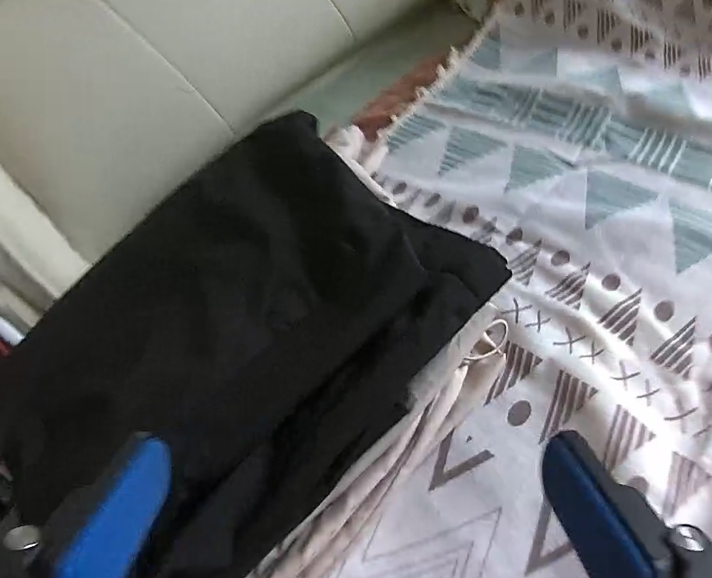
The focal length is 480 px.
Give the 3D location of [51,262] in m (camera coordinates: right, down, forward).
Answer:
(-0.358, -0.033, 0.483)

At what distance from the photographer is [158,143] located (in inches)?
21.00

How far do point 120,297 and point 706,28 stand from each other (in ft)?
2.153

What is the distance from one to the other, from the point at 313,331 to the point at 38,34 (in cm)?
50.9

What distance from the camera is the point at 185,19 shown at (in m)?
0.486

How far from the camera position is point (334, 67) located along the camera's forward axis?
659 millimetres

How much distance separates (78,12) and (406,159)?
0.427m

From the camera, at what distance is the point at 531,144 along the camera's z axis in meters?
0.419

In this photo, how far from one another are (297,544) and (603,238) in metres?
0.295

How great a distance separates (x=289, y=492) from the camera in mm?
209

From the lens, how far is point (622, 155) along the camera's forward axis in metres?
0.364

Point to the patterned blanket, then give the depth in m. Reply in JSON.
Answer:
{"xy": [697, 251], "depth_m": 0.278}

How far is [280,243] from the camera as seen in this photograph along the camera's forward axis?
295 millimetres

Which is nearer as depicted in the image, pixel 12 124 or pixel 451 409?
pixel 451 409

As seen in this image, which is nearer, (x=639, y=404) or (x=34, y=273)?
(x=639, y=404)

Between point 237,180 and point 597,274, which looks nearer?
point 597,274

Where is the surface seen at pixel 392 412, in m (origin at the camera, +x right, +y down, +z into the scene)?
(0.020, 0.068, 0.259)

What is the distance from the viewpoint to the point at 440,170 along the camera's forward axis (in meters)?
0.444
